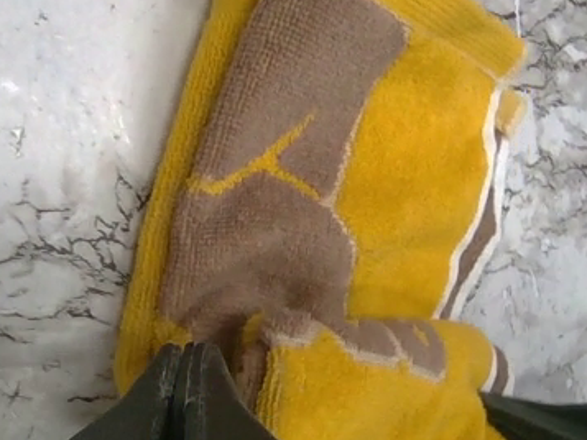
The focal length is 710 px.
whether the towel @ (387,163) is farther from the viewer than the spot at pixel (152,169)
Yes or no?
yes

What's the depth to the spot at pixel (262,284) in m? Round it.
0.19 m

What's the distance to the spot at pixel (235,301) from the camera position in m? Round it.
0.18 m

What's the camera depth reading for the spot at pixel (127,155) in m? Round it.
0.18 m

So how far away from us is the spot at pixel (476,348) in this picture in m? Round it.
0.22 m

